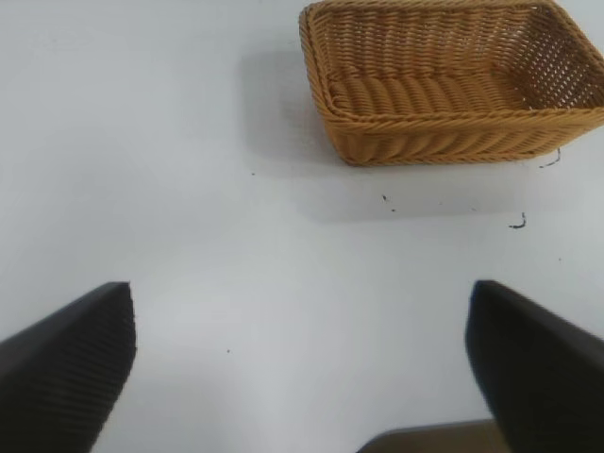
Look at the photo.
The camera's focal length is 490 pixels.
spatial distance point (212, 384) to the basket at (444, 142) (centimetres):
23
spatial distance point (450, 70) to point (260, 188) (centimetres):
22
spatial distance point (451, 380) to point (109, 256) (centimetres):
24
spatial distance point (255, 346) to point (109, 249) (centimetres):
12
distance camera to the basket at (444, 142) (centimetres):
36
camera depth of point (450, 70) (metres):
0.46
